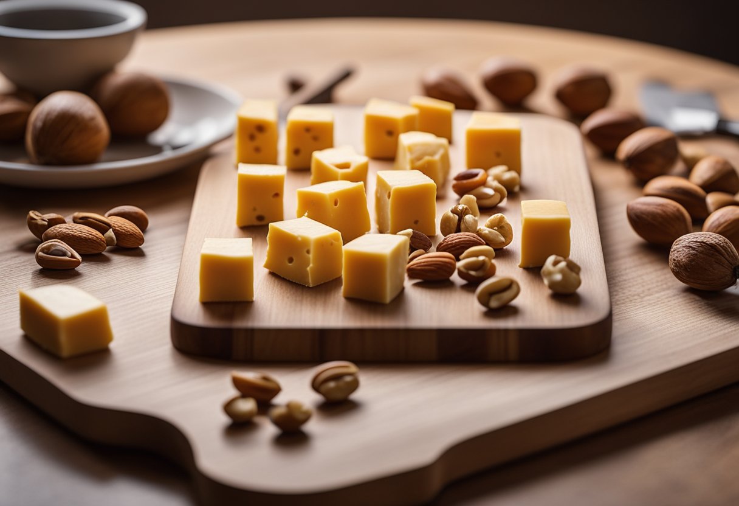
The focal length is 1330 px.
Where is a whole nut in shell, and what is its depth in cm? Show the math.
Position in the image: (67, 130)
Edge pixels: (26, 137), (107, 123)
Size in pixels = √((107 − 26)² + (137 − 123)²) = 82 px
True size ≈ 3.9 cm
Depth = focal length × true size ÷ size in pixels = 1330 × 3.9 ÷ 82 = 63.3 cm
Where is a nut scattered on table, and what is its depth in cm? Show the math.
Position in the image: (335, 380)
Edge pixels: (311, 386), (358, 375)
Size in pixels = √((358 − 311)² + (386 − 375)²) = 48 px
True size ≈ 1.7 cm
Depth = focal length × true size ÷ size in pixels = 1330 × 1.7 ÷ 48 = 47.1 cm
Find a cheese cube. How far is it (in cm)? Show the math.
Position in the image: (64, 320)
Edge pixels: (20, 304), (112, 337)
Size in pixels = √((112 − 20)² + (337 − 304)²) = 98 px
True size ≈ 3.6 cm
Depth = focal length × true size ÷ size in pixels = 1330 × 3.6 ÷ 98 = 48.9 cm
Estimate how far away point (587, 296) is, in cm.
52.5
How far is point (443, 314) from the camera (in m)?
0.51
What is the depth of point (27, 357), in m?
0.49
